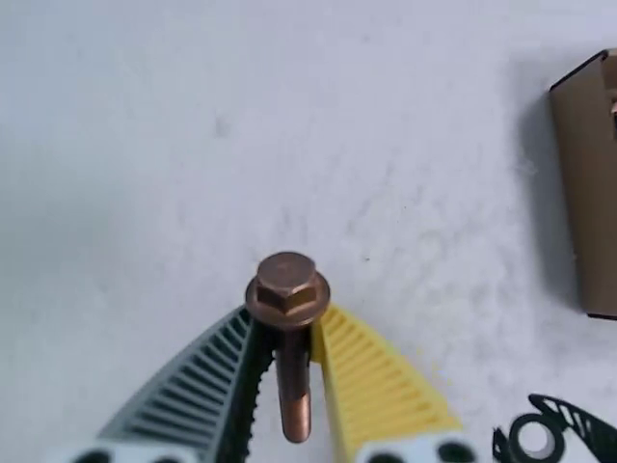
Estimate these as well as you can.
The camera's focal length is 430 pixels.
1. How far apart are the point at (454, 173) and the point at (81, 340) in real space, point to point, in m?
about 0.249 metres
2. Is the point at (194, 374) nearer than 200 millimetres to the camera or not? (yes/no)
yes
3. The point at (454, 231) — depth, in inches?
about 10.8 inches
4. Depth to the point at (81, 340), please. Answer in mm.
about 256 millimetres
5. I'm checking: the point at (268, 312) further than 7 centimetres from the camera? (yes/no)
yes
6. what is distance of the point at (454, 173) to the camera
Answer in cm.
about 27.8 centimetres
